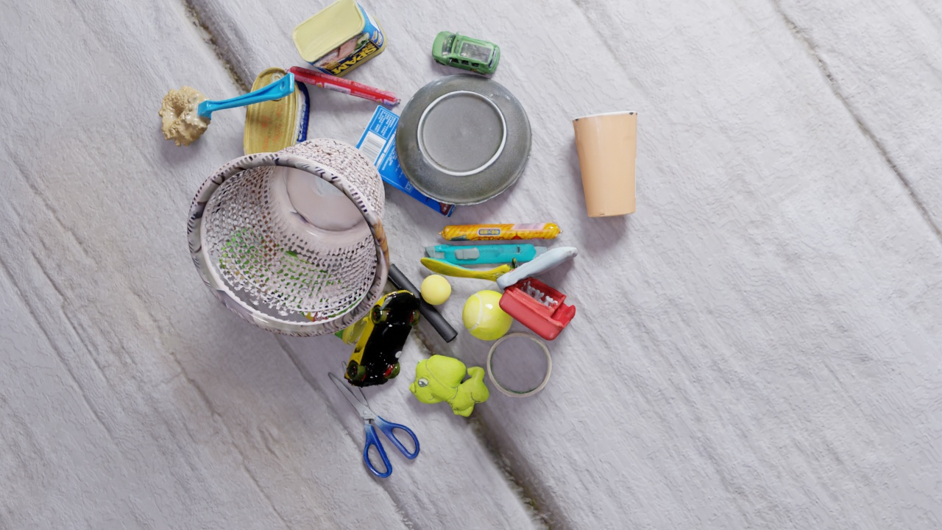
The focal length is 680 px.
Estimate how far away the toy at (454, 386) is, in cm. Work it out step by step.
Opposite edges: (415, 371), (489, 397)
Physical span parallel to the image plane ≈ 10.4 cm
Span in the image = √((489 − 415)² + (397 − 371)²) = 78 px
Distance = focal length × physical span ÷ span in the image = 680 × 10.4 ÷ 78 = 90.7 cm
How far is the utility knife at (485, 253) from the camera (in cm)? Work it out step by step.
Opposite edges: (425, 253), (545, 251)
Physical span parallel to the image plane ≈ 16.0 cm
Span in the image = √((545 − 425)² + (253 − 251)²) = 120 px
Distance = focal length × physical span ÷ span in the image = 680 × 16.0 ÷ 120 = 90.7 cm
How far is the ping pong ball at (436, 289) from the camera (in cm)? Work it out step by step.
Opposite edges: (435, 273), (435, 305)
Physical span parallel to the image plane ≈ 4.2 cm
Span in the image = 305 − 273 = 32 px
Distance = focal length × physical span ÷ span in the image = 680 × 4.2 ÷ 32 = 89.2 cm
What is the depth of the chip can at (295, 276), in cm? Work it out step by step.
Opposite edges: (215, 263), (375, 269)
Physical span parallel to the image plane ≈ 21.8 cm
Span in the image = √((375 − 215)² + (269 − 263)²) = 160 px
Distance = focal length × physical span ÷ span in the image = 680 × 21.8 ÷ 160 = 92.7 cm
